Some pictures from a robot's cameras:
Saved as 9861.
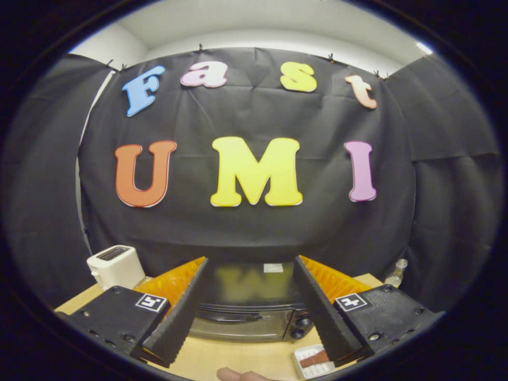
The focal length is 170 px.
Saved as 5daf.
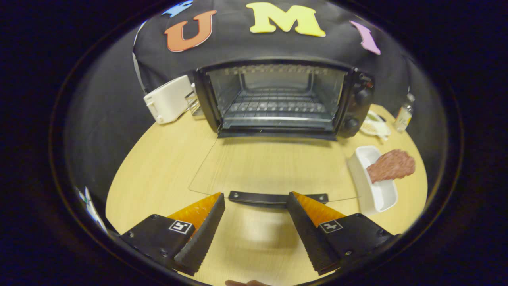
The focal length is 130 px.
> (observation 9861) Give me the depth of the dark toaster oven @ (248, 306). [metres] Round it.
~0.24 metres
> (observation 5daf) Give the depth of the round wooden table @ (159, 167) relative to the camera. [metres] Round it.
~0.26 metres
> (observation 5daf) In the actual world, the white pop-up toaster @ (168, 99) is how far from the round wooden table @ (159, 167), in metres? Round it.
~0.29 metres
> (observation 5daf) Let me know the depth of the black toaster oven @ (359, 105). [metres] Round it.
~0.18 metres
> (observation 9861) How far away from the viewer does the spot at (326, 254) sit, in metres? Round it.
~0.62 metres
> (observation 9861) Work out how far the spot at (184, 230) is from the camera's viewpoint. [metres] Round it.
~0.59 metres
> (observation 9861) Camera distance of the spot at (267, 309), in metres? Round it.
~0.23 metres
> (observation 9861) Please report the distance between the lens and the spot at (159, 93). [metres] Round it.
~0.60 metres
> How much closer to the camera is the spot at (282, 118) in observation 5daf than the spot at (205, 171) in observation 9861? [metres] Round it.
0.34 metres
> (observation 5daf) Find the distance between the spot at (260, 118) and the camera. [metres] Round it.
~0.28 metres
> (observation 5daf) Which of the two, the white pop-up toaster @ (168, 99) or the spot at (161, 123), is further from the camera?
the spot at (161, 123)
